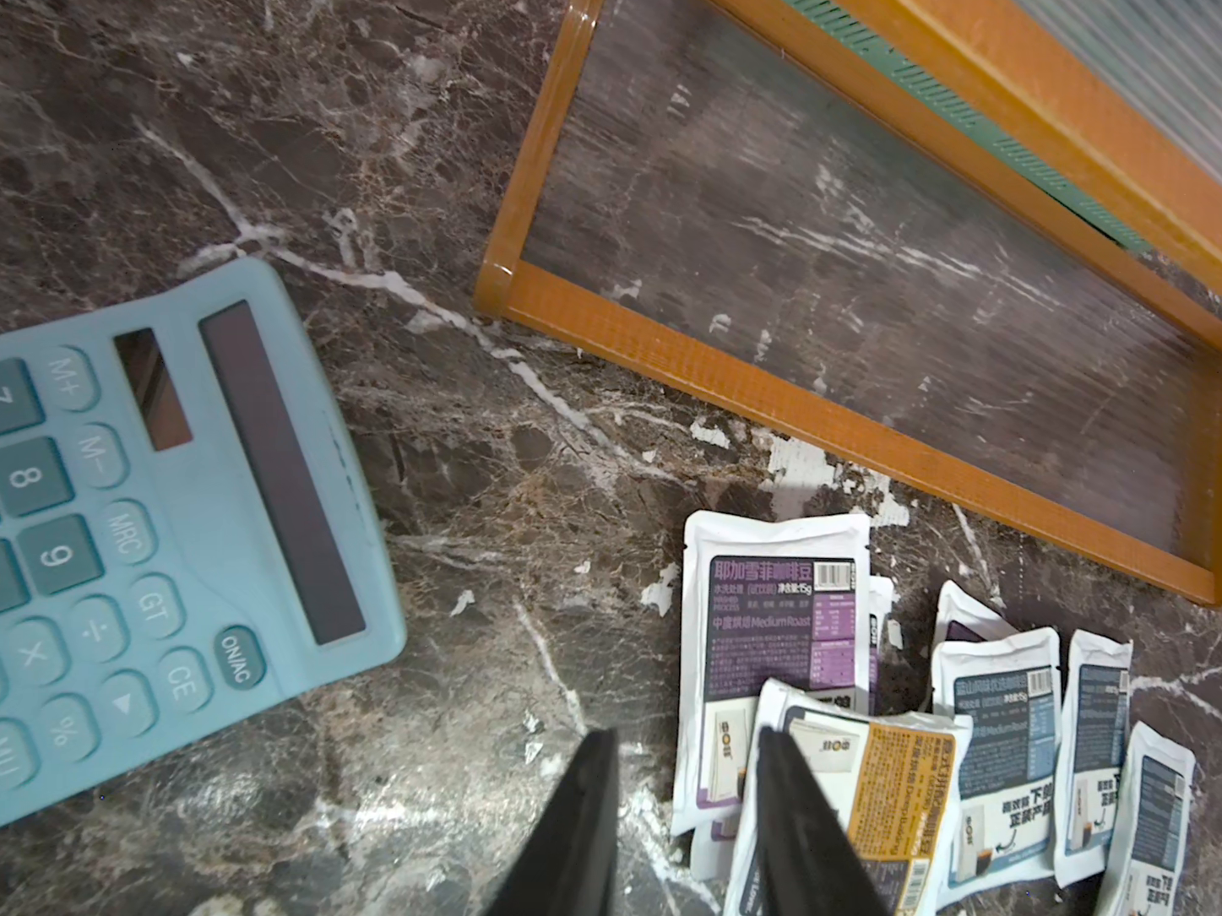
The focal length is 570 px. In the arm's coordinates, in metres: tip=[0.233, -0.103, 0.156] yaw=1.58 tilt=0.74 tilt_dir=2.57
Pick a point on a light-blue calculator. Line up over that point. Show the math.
Light-blue calculator: at (117, 531)
Spot straight below the gripper: (526, 623)
Offset right in the picture ≈ -0.117 m
Offset up in the picture ≈ 0.035 m
Picture right, in the arm's axes = (cos(yaw), sin(yaw)) = (cos(1.58), sin(1.58)) = (-0.009, 1.000)
Picture up, in the arm's axes = (-sin(yaw), cos(yaw)) = (-1.000, -0.009)
Move = offset right * picture right + offset up * picture up = -0.117 * (-0.009, 1.000) + 0.035 * (-1.000, -0.009) = (-0.034, -0.117) m
New position = tip + move = (0.233, -0.103) + (-0.034, -0.117) = (0.199, -0.220) m
Distance to move = sqrt((-0.034)^2 + (-0.117)^2) = 0.122 m
Lined up before moving (within 0.02 m)? 0.122 >= 0.02, so no
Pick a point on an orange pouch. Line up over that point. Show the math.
Orange pouch: at (891, 803)
Spot straight below the gripper: (526, 623)
Offset right in the picture ≈ 0.151 m
Offset up in the picture ≈ -0.077 m
Picture right, in the arm's axes = (cos(yaw), sin(yaw)) = (cos(1.58), sin(1.58)) = (-0.009, 1.000)
Picture up, in the arm's axes = (-sin(yaw), cos(yaw)) = (-1.000, -0.009)
Move = offset right * picture right + offset up * picture up = 0.151 * (-0.009, 1.000) + (-0.077) * (-1.000, -0.009) = (0.076, 0.152) m
New position = tip + move = (0.233, -0.103) + (0.076, 0.152) = (0.309, 0.049) m
Distance to move = sqrt(0.076^2 + 0.152^2) = 0.170 m
Lined up before moving (within 0.02 m)? 0.170 >= 0.02, so no
